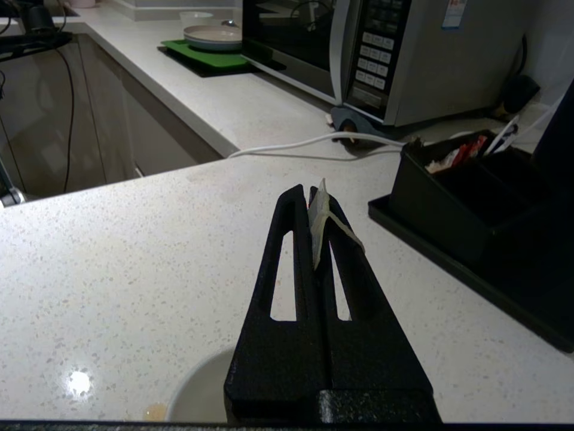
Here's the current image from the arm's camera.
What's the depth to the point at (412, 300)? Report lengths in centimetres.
37.1 centimetres.
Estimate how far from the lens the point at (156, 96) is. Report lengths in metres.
0.886 metres.
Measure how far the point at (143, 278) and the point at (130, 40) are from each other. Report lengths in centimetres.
103.3 centimetres.
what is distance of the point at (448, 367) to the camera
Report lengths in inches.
12.4 inches.
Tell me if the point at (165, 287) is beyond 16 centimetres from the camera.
Yep.
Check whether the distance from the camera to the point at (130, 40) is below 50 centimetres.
Nope.
